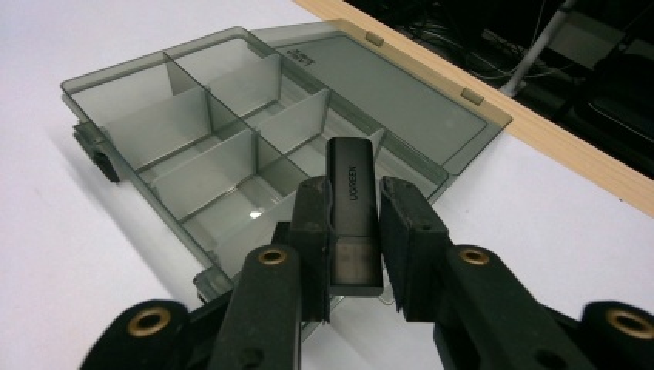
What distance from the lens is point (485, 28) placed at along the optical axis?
5.554 feet

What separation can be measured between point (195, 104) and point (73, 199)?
89mm

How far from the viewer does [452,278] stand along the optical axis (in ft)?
0.216

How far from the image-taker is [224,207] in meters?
0.204

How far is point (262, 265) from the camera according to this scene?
6.7 centimetres

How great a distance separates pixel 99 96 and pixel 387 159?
0.600 feet

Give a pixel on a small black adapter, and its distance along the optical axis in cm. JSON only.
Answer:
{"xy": [353, 208], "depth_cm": 9.4}

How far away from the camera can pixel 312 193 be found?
9.0cm

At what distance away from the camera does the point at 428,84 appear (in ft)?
1.029

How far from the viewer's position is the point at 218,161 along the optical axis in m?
0.184

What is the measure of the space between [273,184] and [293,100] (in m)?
0.083

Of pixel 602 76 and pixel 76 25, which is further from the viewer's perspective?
pixel 602 76

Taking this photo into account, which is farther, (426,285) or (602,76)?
(602,76)

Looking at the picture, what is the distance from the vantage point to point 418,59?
38.8 centimetres

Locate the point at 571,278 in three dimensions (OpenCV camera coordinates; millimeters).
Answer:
(156, 60, 211)

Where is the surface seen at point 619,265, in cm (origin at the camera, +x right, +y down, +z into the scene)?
(19.5, 5.4, 22.2)

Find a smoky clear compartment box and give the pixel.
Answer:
(209,154)

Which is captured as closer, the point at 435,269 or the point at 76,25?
the point at 435,269

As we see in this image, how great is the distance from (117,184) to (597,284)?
1.005 ft
